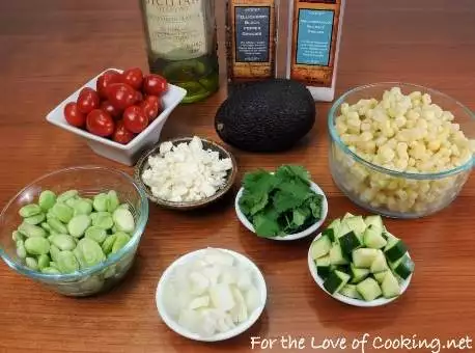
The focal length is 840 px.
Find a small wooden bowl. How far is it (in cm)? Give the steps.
Position in the image: (184, 204)
Opposite edges: (135, 179), (236, 172)
Span in the image = √((236 - 135)² + (179 - 172)²) = 101 px
Real span ≈ 10.6 cm
Distance = focal length × real span / span in the image = 840 × 10.6 / 101 = 88.2 cm
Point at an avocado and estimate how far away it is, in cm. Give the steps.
Position in the image: (266, 115)
Opposite edges: (215, 127), (314, 105)
Span in the image = √((314 - 215)² + (127 - 105)²) = 101 px
Real span ≈ 10.8 cm
Distance = focal length × real span / span in the image = 840 × 10.8 / 101 = 89.8 cm
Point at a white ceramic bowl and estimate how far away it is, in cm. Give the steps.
Position in the image: (114, 146)
Opposite edges: (49, 121), (163, 125)
Span in the image = √((163 - 49)² + (125 - 121)²) = 114 px
Real span ≈ 12.2 cm
Distance = focal length × real span / span in the image = 840 × 12.2 / 114 = 89.9 cm
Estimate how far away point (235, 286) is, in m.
0.740
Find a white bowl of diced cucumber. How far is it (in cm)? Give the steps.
Position in the image: (360, 262)
Opposite edges: (312, 243), (410, 281)
Span in the image = √((410 - 312)² + (281 - 243)²) = 105 px
Real span ≈ 9.3 cm
Distance = focal length × real span / span in the image = 840 × 9.3 / 105 = 74.4 cm
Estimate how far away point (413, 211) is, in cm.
83.4
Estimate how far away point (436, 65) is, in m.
1.055
